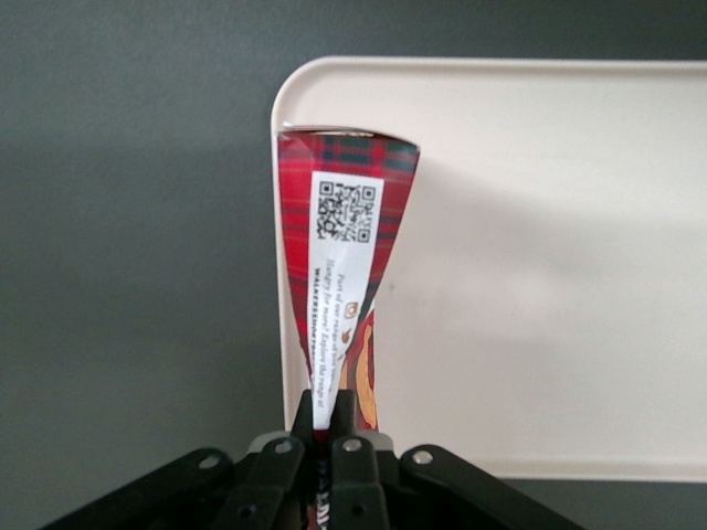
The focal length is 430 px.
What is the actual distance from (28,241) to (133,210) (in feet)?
0.236

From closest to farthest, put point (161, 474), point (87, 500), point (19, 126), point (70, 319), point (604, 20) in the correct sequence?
point (161, 474), point (604, 20), point (19, 126), point (70, 319), point (87, 500)

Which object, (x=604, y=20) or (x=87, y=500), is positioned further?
(x=87, y=500)

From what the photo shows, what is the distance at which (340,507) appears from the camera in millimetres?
85

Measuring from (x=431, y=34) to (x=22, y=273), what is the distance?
28.6 cm

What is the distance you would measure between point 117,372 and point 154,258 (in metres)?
0.089

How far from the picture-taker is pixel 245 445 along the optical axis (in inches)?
12.15

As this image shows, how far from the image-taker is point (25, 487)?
1.062 feet

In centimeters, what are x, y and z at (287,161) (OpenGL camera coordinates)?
(-1.9, 3.0, -11.8)

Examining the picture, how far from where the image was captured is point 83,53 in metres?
0.232

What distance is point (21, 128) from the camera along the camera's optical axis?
245 mm

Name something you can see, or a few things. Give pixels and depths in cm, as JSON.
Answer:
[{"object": "red cookie box", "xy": [345, 258], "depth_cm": 12.1}, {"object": "cream-white tray", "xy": [552, 277], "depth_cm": 26.5}]

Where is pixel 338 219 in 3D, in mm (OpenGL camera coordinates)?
(-5, 14, -118)

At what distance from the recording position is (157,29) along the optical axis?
0.228m

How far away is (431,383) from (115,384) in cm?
21.7

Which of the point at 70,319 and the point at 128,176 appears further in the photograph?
the point at 70,319

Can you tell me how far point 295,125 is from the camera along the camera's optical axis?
0.239 metres

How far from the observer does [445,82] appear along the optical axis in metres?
0.232
